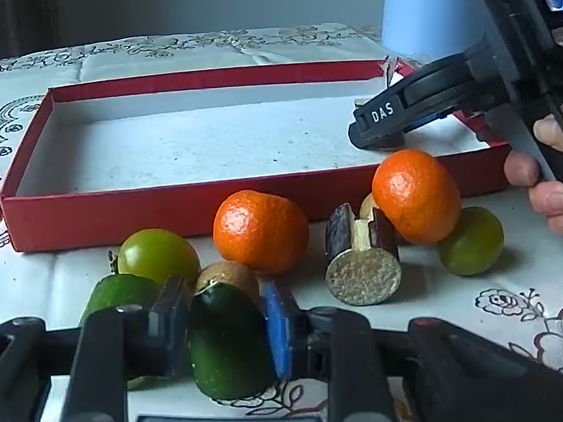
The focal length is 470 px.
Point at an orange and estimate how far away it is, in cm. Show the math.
Location: (262, 231)
Edges: (214, 221), (307, 244)
Size in the image = sqrt((307 - 214)^2 + (244 - 221)^2) = 96 px
Real size: about 4.2 cm
Distance = focal length * real size / size in the image = 470 * 4.2 / 96 = 20.6 cm
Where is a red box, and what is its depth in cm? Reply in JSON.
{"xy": [121, 157], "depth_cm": 32.6}
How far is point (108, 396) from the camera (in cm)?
6.9
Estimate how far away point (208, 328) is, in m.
0.14
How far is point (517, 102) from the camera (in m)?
0.17
